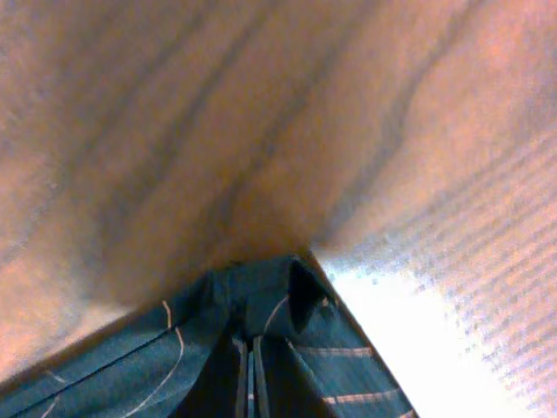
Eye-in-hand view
Q: Say whether the spot at pixel (527, 112) is located less than 4 centimeters from the camera that shot this. Return a boolean.
A: false
Q: i need the depth for the spot at pixel (425, 357)
Round it.
A: The spot at pixel (425, 357) sits about 10 centimeters away.
Q: Would you say the spot at pixel (145, 311) sits under 6 centimeters away from the camera? Return a boolean.
A: false
Q: What is the distance between the camera and the spot at pixel (79, 367)? Round it.
A: Around 10 centimeters.
Q: I want to know how far the spot at pixel (219, 27) is from the spot at pixel (79, 367). Round it.
A: Roughly 10 centimeters.
Q: What's the depth to the spot at pixel (219, 27)? Round it.
A: About 8 centimeters.
Q: How far is the spot at pixel (255, 153) from me, looking through this camera? Round it.
A: Close to 9 centimeters.
